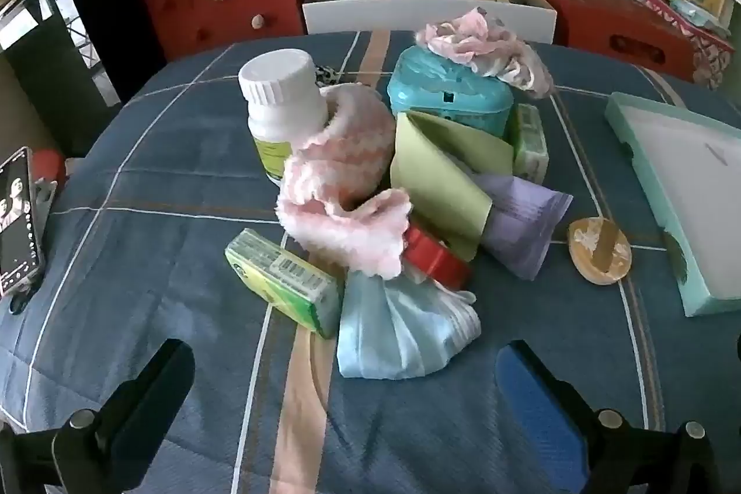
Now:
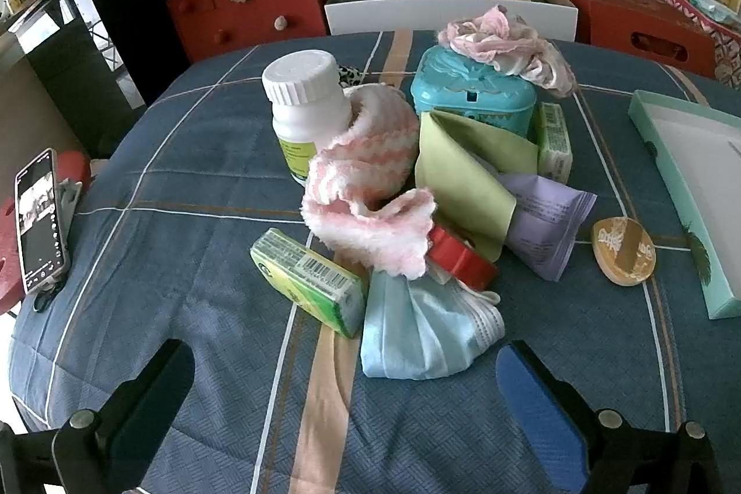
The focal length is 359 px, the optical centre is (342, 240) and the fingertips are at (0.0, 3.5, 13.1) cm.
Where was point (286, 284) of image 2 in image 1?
[261, 285]
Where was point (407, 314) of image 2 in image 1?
[383, 314]
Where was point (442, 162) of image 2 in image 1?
[417, 162]
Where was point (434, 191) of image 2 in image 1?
[410, 191]
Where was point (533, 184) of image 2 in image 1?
[509, 184]
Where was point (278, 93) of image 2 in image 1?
[254, 92]
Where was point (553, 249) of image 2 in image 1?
[528, 249]
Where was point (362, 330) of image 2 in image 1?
[338, 331]
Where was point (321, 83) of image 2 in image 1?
[297, 83]
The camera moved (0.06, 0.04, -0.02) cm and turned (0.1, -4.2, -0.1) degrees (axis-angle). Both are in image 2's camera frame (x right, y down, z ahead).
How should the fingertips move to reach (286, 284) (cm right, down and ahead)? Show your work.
Same point in image 1: (261, 285)
Lens distortion: small
With the camera's turn undone = (261, 285) rotated by (-0.1, 4.2, 0.1) degrees = (288, 285)
Disparity in x = 288 - 286 = 2 px, too small to triangulate
Depth ≈ 19.8 cm
Right of the camera = (x - centre x) * depth / focal length = (286 - 342) * 19.8 / 359 = -3.1 cm
Down from the camera = (y - centre y) * depth / focal length = (284 - 240) * 19.8 / 359 = 2.4 cm
Offset = (right, down, depth) - fingertips = (-3.1, 2.4, 19.8) - (0.0, 3.5, 13.1) = (-3.1, -1.1, 6.7) cm
Between the fingers? no
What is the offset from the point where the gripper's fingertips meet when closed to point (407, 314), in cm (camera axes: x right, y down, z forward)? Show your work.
Same point in image 1: (383, 314)
Lens distortion: small
With the camera's turn undone = (383, 314) rotated by (-0.1, 4.2, 0.1) degrees = (410, 316)
Disparity in x = 410 - 407 = 3 px, too small to triangulate
Depth ≈ 18.5 cm
Right of the camera = (x - centre x) * depth / focal length = (407 - 342) * 18.5 / 359 = 3.3 cm
Down from the camera = (y - centre y) * depth / focal length = (314 - 240) * 18.5 / 359 = 3.8 cm
Offset = (right, down, depth) - fingertips = (3.3, 3.8, 18.5) - (0.0, 3.5, 13.1) = (3.3, 0.3, 5.4) cm
Between the fingers? no
